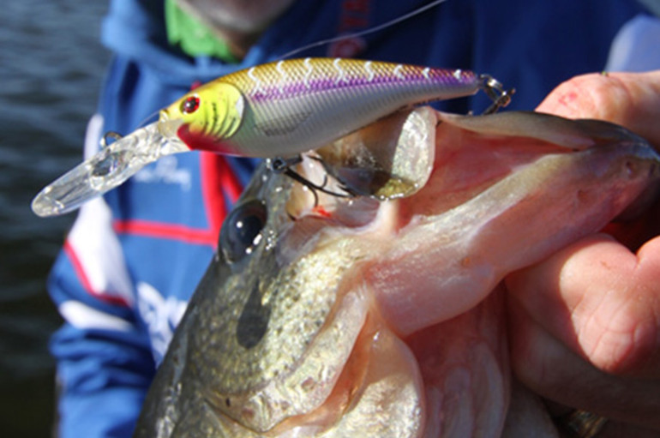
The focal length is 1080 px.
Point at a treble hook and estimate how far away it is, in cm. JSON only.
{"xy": [299, 178], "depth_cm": 27.3}
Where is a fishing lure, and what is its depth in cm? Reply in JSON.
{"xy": [268, 117], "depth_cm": 24.2}
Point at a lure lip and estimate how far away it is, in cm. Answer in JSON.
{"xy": [107, 169], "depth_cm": 24.7}
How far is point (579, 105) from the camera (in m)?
0.294
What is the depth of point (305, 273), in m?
0.270
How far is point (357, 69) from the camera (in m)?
0.243
